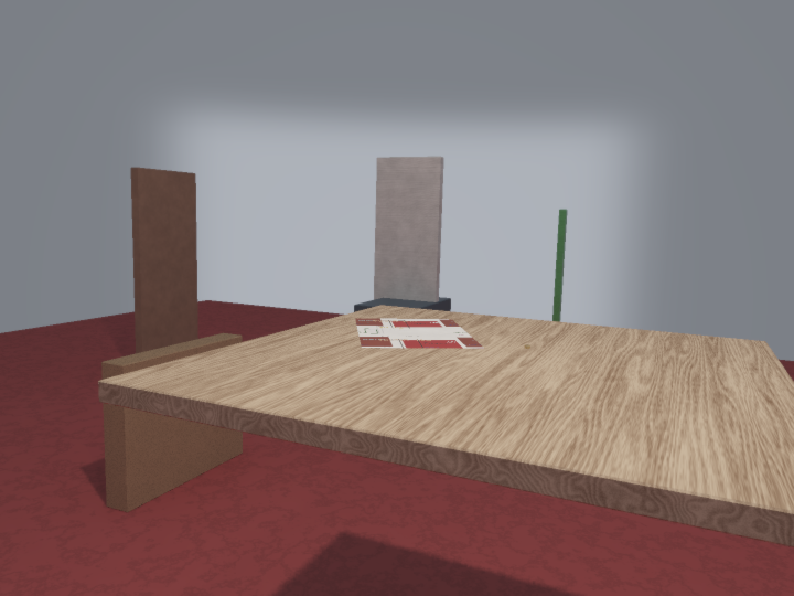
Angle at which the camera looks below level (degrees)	8
